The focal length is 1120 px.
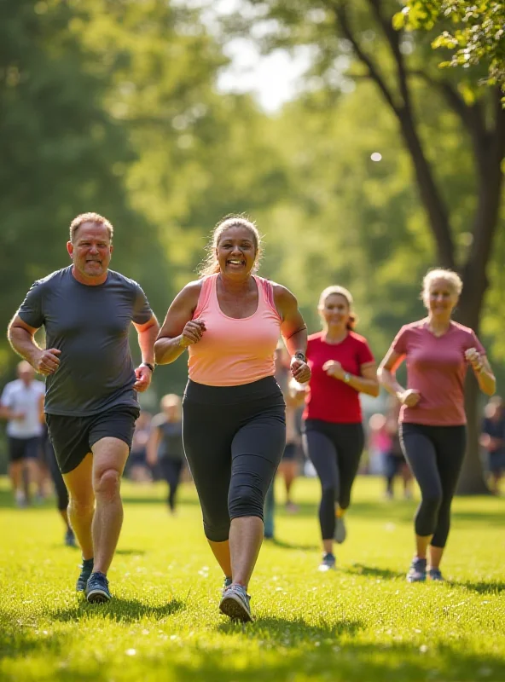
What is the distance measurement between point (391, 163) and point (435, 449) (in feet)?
97.1

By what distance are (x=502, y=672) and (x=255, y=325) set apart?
2689 millimetres

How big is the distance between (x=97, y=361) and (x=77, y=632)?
89.0 inches

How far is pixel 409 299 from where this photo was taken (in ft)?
150

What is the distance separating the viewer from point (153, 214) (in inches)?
1738

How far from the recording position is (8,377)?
122 ft

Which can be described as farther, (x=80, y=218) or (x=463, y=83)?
(x=463, y=83)

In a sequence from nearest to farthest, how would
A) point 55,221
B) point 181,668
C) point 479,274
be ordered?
point 181,668 → point 479,274 → point 55,221

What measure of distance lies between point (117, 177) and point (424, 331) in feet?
83.1

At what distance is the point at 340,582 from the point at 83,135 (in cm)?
2548

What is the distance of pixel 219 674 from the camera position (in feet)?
15.6

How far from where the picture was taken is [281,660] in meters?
5.09

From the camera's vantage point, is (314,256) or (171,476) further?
(314,256)

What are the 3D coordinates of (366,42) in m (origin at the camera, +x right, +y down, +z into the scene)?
(2.75, -7.23, 27.20)

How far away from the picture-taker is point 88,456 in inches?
309

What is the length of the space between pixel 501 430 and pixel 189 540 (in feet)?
58.8

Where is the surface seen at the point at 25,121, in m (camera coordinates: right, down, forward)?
(-6.26, -6.05, 30.98)

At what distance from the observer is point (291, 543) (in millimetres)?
13695

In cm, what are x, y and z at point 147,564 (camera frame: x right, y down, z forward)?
(-99, 211, 1059)

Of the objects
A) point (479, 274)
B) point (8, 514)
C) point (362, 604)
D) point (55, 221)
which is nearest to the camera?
point (362, 604)

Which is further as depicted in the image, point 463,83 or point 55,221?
point 55,221

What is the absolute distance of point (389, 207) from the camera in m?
36.8

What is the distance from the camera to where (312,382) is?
10.6 metres
